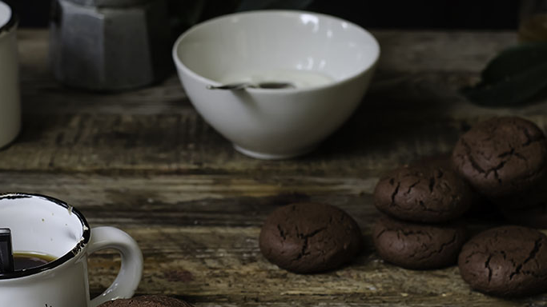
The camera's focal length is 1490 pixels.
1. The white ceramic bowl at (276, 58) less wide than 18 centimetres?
Yes.
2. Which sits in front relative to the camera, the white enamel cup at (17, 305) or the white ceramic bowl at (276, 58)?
white enamel cup
